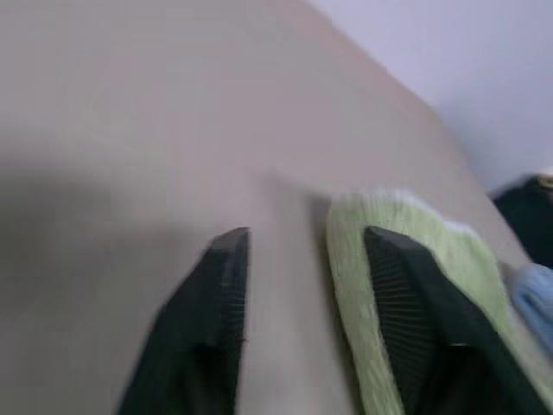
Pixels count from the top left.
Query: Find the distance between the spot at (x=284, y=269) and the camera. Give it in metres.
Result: Around 0.154 m.
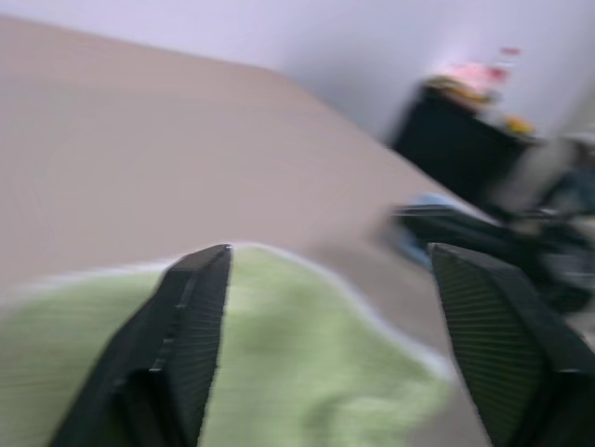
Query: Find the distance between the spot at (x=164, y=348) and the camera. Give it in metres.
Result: Around 0.060 m.
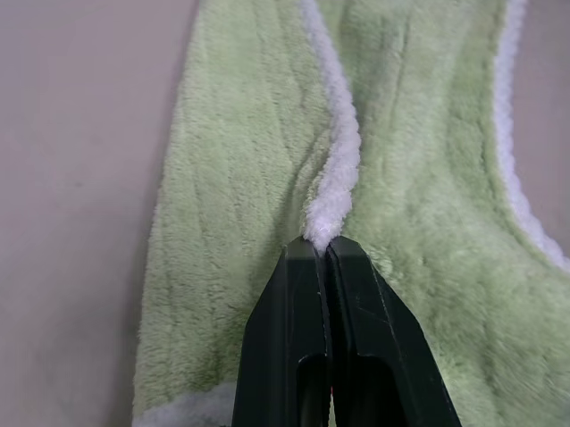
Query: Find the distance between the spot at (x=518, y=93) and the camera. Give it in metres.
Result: Around 0.142 m.
